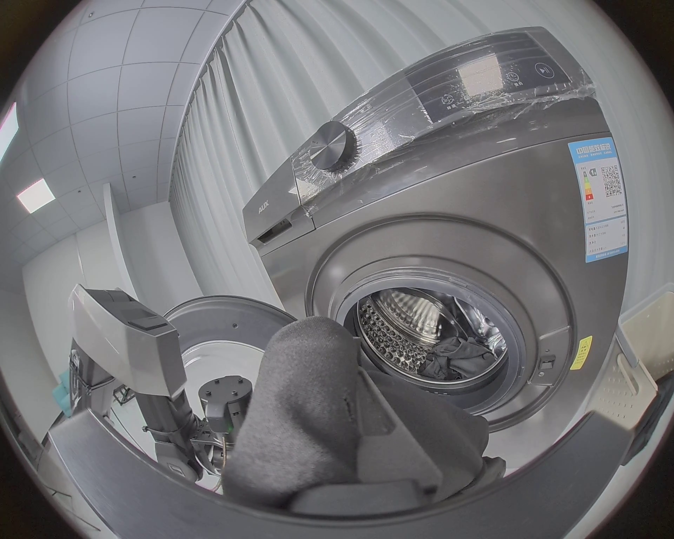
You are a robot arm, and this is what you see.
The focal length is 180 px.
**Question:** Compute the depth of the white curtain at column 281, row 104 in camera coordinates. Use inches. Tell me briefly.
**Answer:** The depth is 29.9 in.

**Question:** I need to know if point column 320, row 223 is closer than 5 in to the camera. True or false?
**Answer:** false

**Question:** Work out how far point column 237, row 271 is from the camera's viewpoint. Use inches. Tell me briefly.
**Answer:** It's roughly 67.4 in from the lens.

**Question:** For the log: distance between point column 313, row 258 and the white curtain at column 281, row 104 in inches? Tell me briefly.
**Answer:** Just about 40.4 in.

